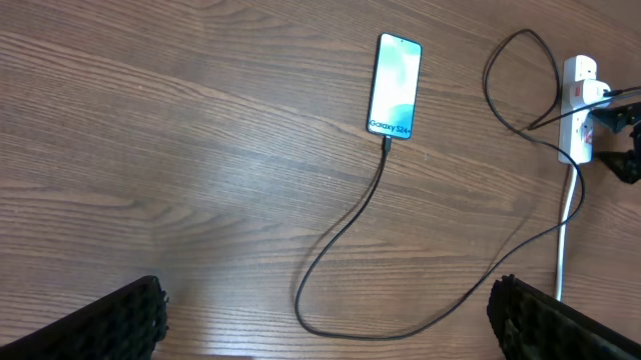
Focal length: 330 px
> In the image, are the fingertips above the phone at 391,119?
no
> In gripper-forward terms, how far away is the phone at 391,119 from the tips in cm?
41.9
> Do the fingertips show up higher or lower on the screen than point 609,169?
lower
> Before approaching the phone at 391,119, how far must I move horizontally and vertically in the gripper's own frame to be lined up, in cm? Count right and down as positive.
10.6, 6.3
